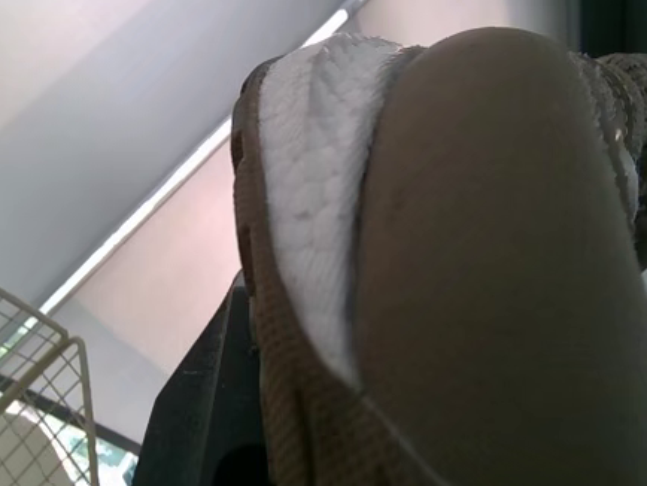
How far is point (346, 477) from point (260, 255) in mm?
25

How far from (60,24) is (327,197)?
879mm

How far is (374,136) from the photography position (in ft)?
0.24

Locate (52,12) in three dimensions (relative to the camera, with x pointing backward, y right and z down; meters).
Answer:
(-0.790, -0.376, -0.320)

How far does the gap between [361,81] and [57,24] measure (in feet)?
2.84

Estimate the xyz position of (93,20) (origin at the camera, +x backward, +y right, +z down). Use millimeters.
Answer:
(-834, -336, -326)

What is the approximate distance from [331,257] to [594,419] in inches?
1.29

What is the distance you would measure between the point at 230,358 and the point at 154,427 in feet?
0.04

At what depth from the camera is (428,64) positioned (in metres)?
0.08

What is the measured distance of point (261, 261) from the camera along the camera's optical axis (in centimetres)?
6.5

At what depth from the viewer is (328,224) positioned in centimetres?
6.6

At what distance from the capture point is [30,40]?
78.6 cm

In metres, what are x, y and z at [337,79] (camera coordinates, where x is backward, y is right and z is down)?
(-0.079, 0.002, -0.022)

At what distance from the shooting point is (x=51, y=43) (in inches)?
31.79

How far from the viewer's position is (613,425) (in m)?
0.06

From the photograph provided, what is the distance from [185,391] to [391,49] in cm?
5.8

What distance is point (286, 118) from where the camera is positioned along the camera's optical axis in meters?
0.07

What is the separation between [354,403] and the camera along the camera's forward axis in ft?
0.21
